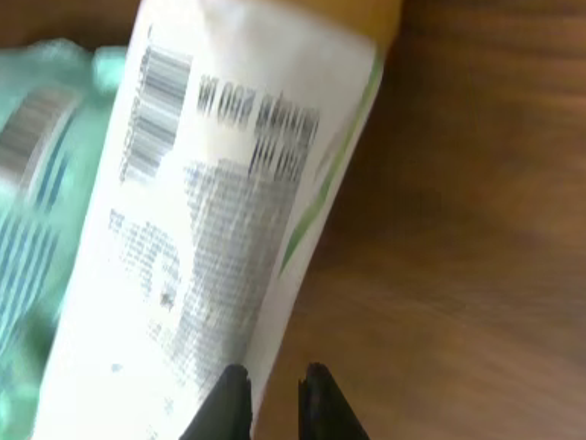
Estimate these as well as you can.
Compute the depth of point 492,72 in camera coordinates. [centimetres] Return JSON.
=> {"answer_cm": 10.9}
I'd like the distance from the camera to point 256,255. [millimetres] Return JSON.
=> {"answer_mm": 92}
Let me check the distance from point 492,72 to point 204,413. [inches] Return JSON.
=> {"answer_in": 3.6}
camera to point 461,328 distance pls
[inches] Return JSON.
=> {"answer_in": 4.7}
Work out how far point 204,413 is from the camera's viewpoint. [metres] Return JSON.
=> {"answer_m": 0.073}
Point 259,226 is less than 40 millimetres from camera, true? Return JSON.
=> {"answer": false}
